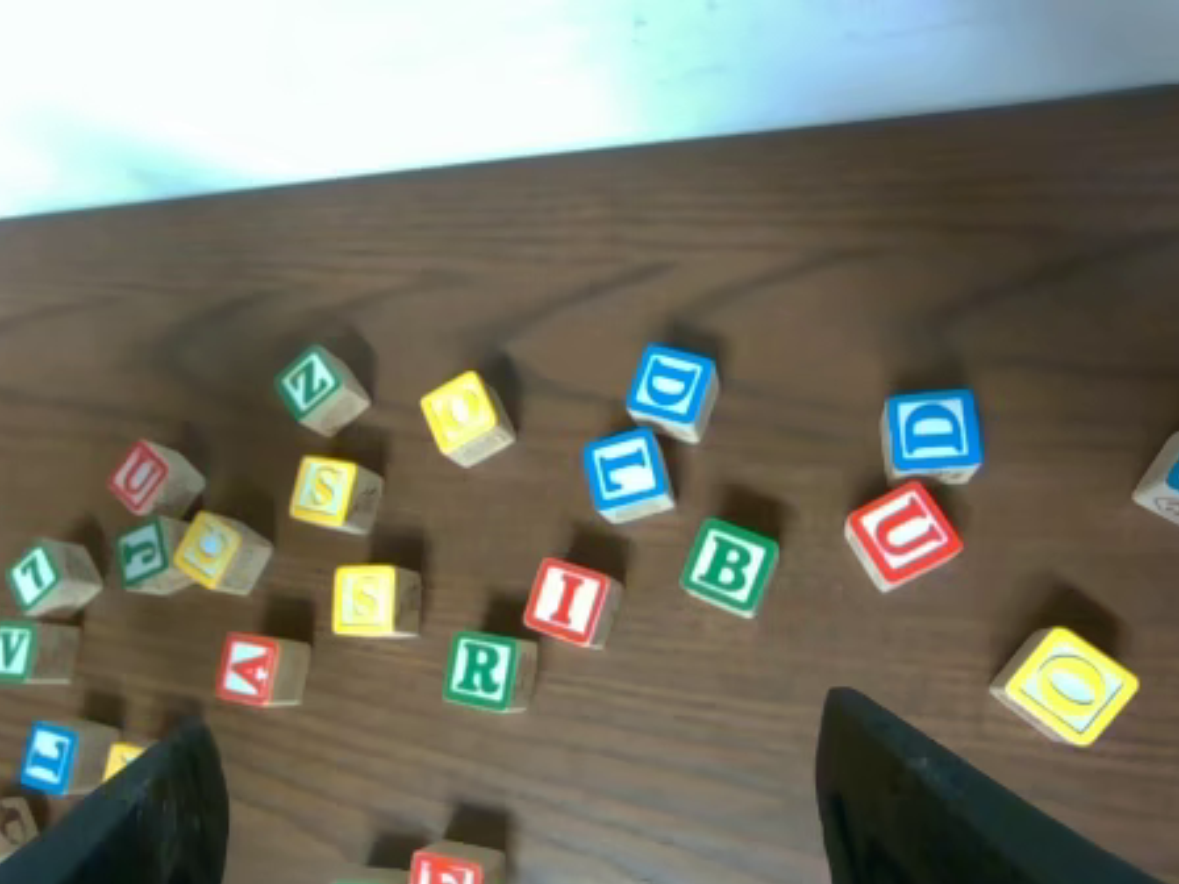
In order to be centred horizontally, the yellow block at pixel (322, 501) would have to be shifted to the right.
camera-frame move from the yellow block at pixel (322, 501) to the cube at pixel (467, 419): 2.7 inches to the right, 1.5 inches up and 0.6 inches back
